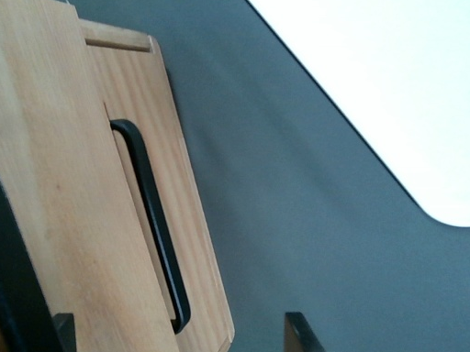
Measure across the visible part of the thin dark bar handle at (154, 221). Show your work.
True size ≈ 15.9 cm
Opposite edges: (123, 119), (186, 324)
Apparent size = √((186 - 123)² + (324 - 119)²) = 214 px
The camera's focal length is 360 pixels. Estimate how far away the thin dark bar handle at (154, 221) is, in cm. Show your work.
Distance from the camera = focal length × true size / apparent size = 360 × 15.9 / 214 = 26.7 cm
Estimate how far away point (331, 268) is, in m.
0.339
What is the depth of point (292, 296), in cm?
36.6
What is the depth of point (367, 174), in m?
0.302
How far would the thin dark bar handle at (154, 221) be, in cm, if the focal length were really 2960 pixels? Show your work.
Distance from the camera = focal length × true size / apparent size = 2960 × 15.9 / 214 = 219.9 cm
